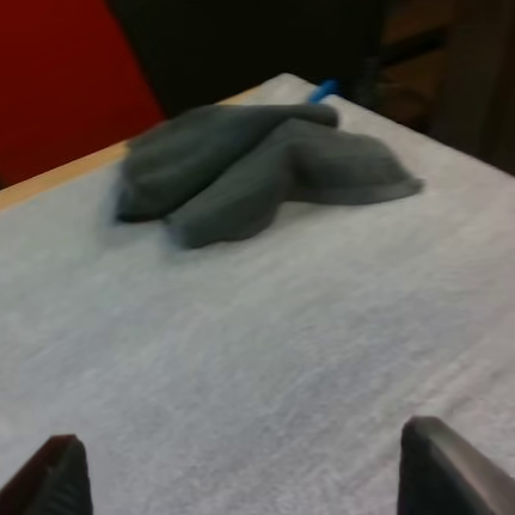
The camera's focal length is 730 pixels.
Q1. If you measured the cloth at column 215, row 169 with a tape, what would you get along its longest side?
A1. The object referred to as the cloth at column 215, row 169 is roughly 9.3 inches long.

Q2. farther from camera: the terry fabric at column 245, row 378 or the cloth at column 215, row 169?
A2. Between the terry fabric at column 245, row 378 and the cloth at column 215, row 169, the object deeper in the scene is the cloth.

